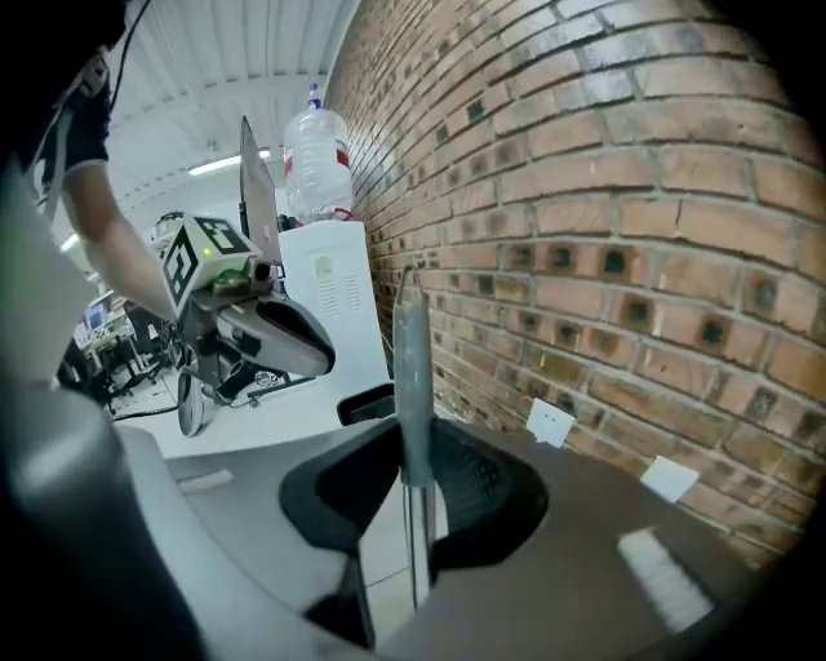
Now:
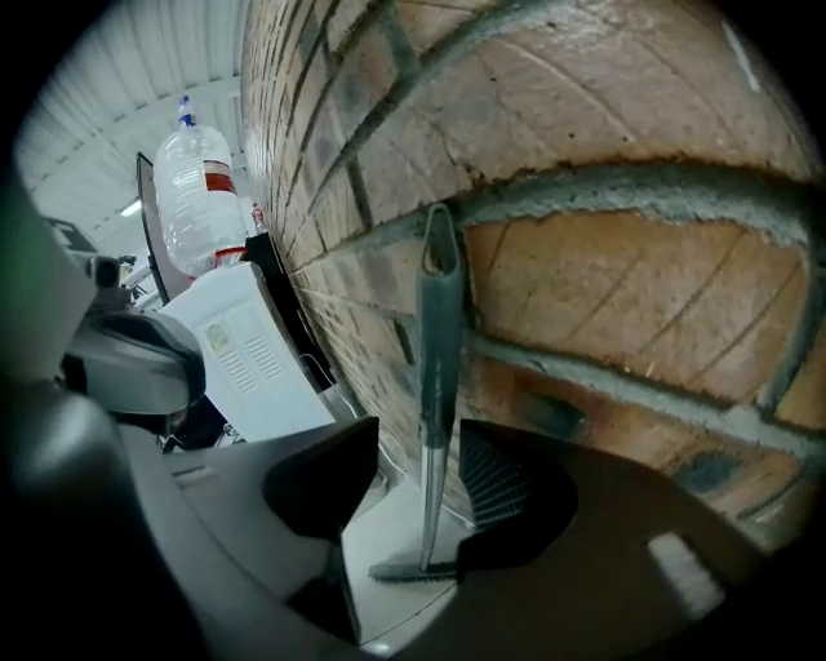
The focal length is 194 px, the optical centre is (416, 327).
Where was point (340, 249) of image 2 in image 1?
[469, 214]
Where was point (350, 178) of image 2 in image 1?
[493, 185]
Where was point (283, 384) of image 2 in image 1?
[359, 318]
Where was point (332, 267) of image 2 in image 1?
[453, 225]
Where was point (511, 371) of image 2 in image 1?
[548, 245]
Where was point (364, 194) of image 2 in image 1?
[500, 191]
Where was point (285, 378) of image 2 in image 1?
[363, 315]
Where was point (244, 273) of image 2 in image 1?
[358, 227]
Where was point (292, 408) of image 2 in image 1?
[358, 342]
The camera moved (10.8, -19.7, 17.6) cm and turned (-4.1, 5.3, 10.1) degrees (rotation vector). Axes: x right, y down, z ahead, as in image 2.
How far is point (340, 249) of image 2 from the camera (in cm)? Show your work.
In image 1: (469, 214)
Lens distortion: too large to triangulate
Depth ~ 17.7 cm
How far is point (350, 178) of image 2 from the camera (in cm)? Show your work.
In image 1: (493, 185)
Lens distortion: too large to triangulate
Depth ~ 10.9 cm
